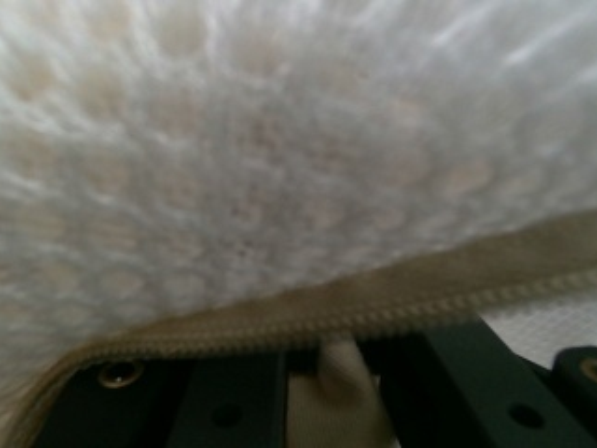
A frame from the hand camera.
### Estimate the camera's range to the zip tape near (400, 308). Report lengths in m. Return JSON.
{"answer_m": 0.061}

### How far off is the surface at (351, 316) from the surface at (387, 299) (m)? Return JSON.
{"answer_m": 0.006}

### distance camera the surface at (351, 316)
Report lengths in m. Return JSON.
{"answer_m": 0.062}

